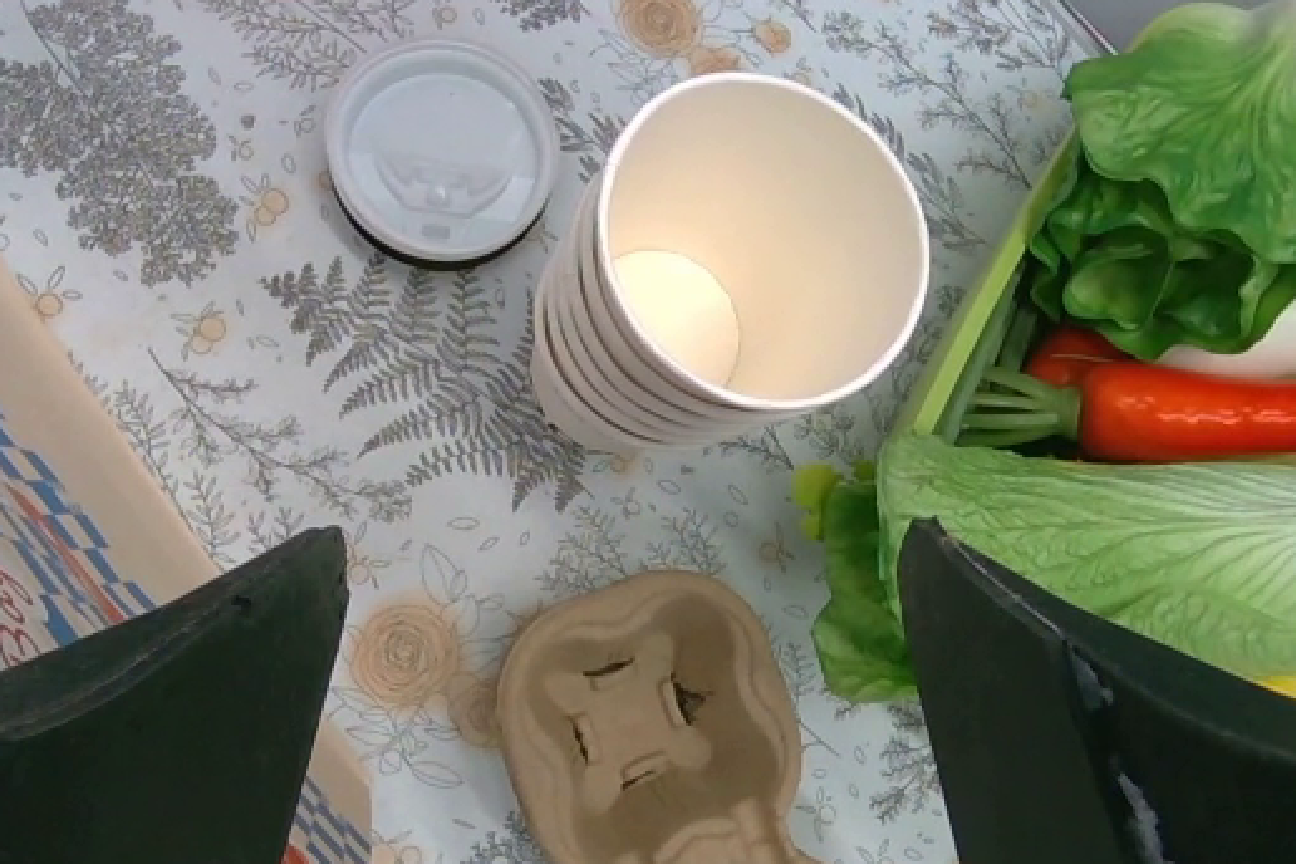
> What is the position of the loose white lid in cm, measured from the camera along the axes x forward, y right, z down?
(40.2, -7.7, -11.1)
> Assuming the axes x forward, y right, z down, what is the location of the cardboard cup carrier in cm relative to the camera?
(36.0, 2.4, 14.3)
